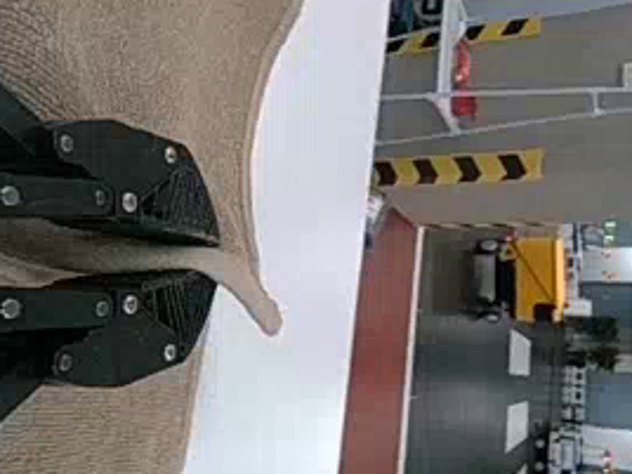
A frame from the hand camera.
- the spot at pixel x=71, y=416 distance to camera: 0.23 m.
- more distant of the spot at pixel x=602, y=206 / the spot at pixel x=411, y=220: The spot at pixel x=411, y=220.
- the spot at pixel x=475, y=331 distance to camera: 4.57 m.
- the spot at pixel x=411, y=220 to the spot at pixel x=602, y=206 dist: 1.01 m.
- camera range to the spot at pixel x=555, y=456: 7.95 m.
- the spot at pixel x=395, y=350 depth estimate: 2.91 m.
